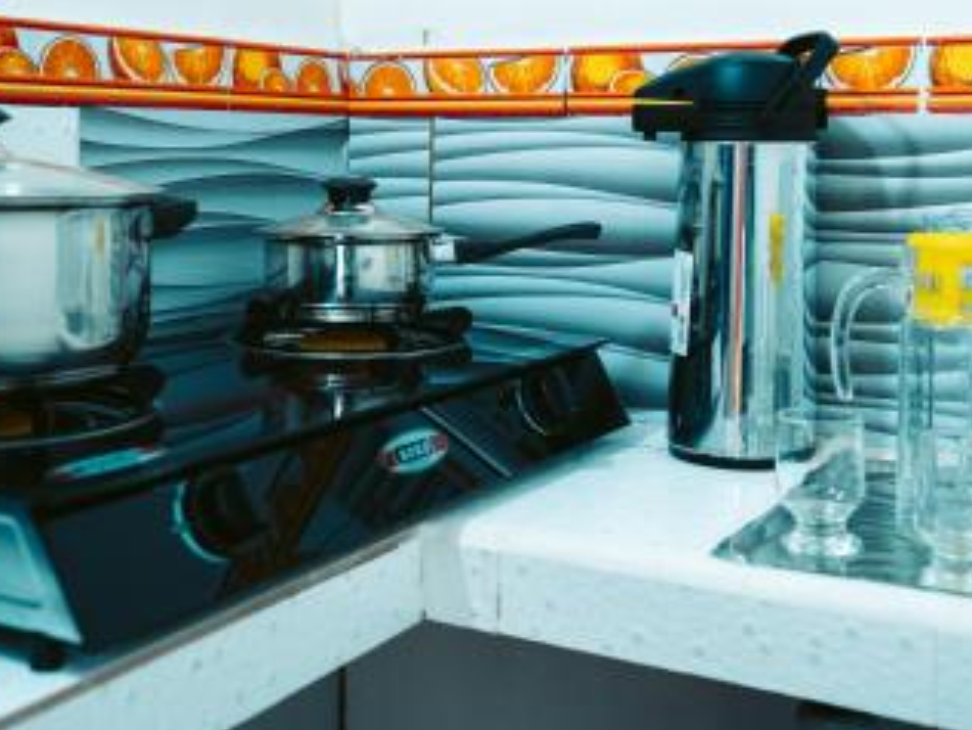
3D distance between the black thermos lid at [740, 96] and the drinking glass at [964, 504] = 1.3 feet
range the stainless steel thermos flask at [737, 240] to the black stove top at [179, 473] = 1.9 feet
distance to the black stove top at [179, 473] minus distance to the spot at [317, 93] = -2.8 feet
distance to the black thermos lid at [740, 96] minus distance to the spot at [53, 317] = 1.0 feet
